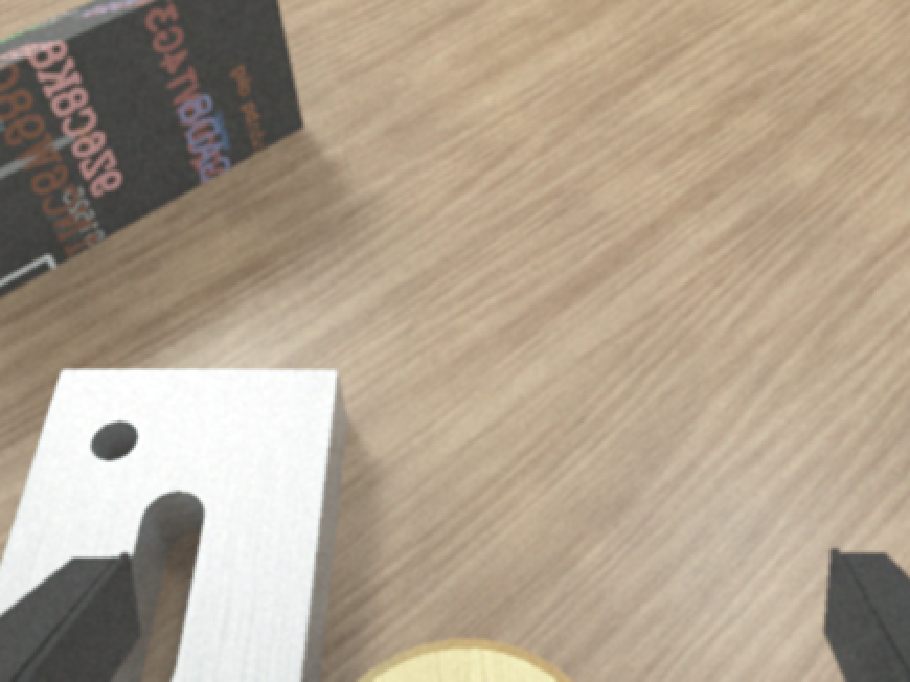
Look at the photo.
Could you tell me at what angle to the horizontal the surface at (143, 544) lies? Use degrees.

roughly 88°

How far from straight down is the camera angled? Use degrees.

roughly 35°

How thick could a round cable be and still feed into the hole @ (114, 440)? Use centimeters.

roughly 1.5 cm

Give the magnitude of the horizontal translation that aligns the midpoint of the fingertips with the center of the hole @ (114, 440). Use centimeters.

roughly 15.2 cm

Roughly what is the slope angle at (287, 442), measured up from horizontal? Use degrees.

roughly 0°

